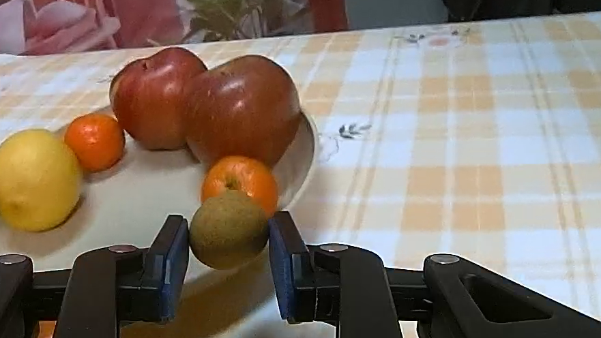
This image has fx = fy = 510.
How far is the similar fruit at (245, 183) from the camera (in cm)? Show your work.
Actual span ≈ 3.4 cm
Edges: (206, 174), (277, 191)
Span in the image = sqrt((277 - 206)^2 + (191 - 174)^2) = 73 px
Distance from the camera = focal length * actual span / span in the image = 510 * 3.4 / 73 = 23.8 cm
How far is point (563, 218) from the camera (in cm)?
18.7
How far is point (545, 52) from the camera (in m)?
0.319
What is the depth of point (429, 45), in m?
0.379
